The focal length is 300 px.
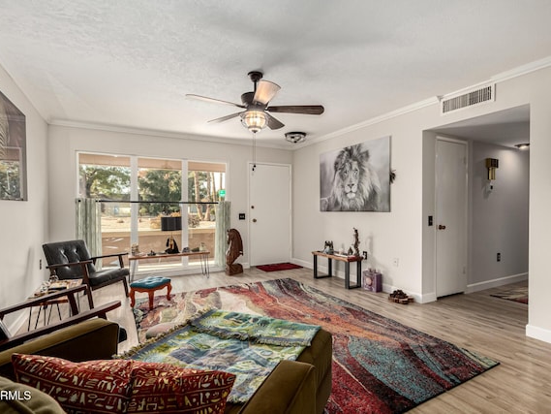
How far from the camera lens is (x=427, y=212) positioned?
3972 mm

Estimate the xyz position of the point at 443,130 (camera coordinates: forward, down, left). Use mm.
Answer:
(3927, -984, -2164)

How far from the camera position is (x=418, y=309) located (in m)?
3.69

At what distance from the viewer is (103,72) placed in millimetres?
2984

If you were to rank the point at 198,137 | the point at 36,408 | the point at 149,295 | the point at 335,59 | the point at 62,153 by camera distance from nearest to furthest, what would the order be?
the point at 36,408 → the point at 335,59 → the point at 149,295 → the point at 62,153 → the point at 198,137

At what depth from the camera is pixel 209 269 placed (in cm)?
579

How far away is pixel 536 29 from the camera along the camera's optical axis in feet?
7.53

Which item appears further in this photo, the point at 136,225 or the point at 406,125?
the point at 136,225

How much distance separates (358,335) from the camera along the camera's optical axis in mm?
2889

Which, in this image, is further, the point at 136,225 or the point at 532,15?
the point at 136,225

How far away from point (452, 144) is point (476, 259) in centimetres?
177

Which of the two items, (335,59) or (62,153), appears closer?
(335,59)

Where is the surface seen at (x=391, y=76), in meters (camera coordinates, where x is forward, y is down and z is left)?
(3.09, -1.32, -1.18)

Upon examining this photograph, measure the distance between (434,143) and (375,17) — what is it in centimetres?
239

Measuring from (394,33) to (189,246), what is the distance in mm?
4654

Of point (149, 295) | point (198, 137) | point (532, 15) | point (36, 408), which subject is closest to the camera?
point (36, 408)

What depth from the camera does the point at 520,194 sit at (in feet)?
16.7

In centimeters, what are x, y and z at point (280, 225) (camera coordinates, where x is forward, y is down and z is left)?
(653, 39, -10)

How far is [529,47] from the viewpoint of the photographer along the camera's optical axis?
2.57m

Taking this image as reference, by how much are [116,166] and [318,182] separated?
361 centimetres

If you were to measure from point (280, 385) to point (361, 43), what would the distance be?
2498 millimetres

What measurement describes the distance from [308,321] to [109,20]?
10.4 feet

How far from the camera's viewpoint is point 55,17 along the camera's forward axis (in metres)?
2.12
